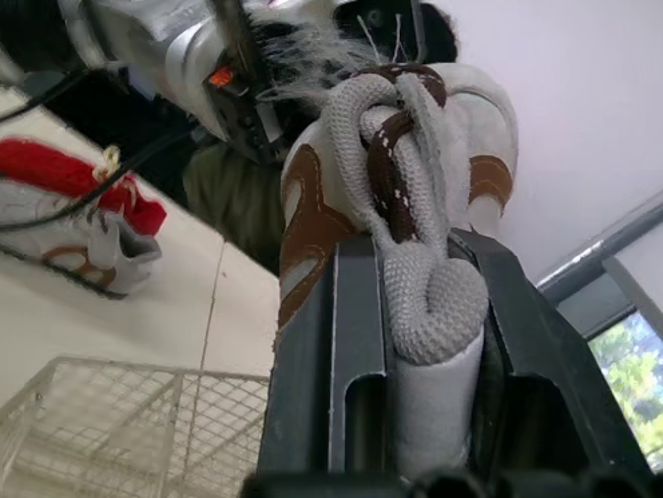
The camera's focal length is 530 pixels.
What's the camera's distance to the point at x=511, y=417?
0.061 m
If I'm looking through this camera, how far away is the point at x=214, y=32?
0.238 m
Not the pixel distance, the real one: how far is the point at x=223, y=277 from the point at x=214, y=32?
0.471 m
